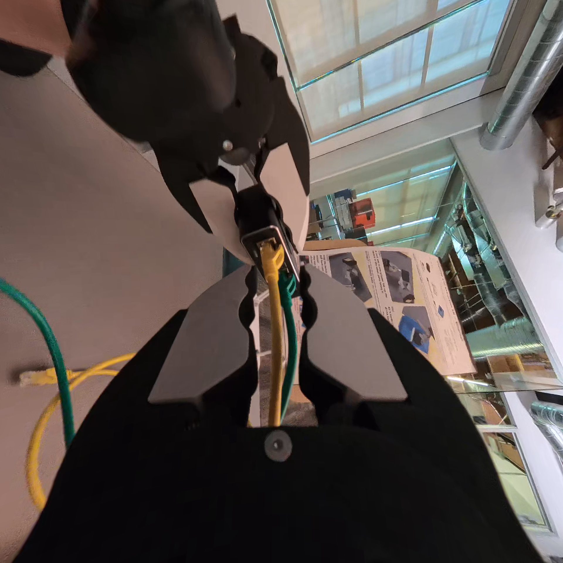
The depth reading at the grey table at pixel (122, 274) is 33.1cm.
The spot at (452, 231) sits 416.3cm from the camera.
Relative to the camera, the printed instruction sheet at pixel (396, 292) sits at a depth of 51.2cm.
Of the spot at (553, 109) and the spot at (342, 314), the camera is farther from the spot at (553, 109).
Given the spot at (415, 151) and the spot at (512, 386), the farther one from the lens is the spot at (415, 151).
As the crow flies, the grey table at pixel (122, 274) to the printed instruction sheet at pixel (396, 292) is 50.7cm.
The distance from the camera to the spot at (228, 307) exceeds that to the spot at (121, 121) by 2.8cm.
